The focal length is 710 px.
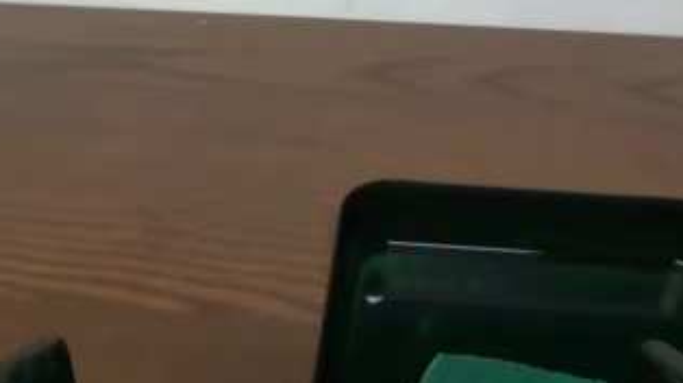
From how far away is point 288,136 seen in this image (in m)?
0.45

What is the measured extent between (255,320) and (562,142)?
0.750 feet

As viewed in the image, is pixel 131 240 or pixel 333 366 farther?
pixel 131 240

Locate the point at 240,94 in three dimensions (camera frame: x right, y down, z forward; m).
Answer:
(-0.071, -0.068, 0.491)

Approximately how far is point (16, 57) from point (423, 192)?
367mm

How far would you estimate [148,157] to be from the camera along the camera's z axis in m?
0.43

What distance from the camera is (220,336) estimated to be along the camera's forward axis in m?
0.32

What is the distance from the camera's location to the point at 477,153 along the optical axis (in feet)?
1.42

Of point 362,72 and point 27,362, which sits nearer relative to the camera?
point 27,362

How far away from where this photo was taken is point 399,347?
0.31 metres

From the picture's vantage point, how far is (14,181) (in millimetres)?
412

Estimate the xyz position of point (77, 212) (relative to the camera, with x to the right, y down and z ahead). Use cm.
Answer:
(-14.4, 1.1, 38.9)

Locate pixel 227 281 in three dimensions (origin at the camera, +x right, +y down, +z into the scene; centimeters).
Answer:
(-5.5, 4.3, 34.6)

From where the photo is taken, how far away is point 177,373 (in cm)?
30.3

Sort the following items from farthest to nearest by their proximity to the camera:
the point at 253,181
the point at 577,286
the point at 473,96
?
the point at 473,96, the point at 253,181, the point at 577,286

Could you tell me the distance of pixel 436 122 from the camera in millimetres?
460

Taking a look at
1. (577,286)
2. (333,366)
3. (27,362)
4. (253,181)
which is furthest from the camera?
(253,181)

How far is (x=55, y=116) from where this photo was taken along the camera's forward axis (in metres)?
0.47

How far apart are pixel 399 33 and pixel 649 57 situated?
19.6 cm

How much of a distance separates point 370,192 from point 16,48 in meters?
0.36

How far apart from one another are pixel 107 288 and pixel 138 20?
32.4cm

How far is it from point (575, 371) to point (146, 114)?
1.026 feet

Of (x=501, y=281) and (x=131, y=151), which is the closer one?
(x=501, y=281)
